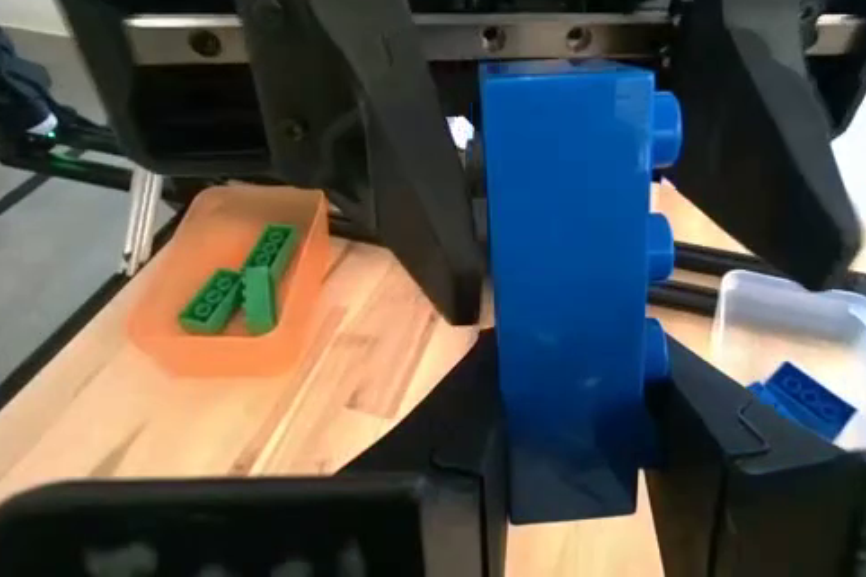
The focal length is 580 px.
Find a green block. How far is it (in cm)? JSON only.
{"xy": [203, 319], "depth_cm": 51.0}
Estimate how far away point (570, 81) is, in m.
0.070
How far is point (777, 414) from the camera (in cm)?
7.0
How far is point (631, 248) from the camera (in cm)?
7.7
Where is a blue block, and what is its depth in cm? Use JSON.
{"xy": [583, 126], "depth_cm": 7.2}
